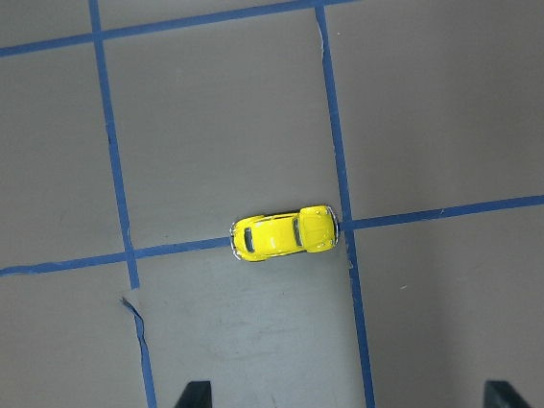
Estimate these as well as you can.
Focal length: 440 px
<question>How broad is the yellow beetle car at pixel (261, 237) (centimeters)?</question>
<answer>4.3 cm</answer>
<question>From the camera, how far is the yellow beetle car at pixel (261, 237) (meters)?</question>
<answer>Approximately 0.444 m.</answer>
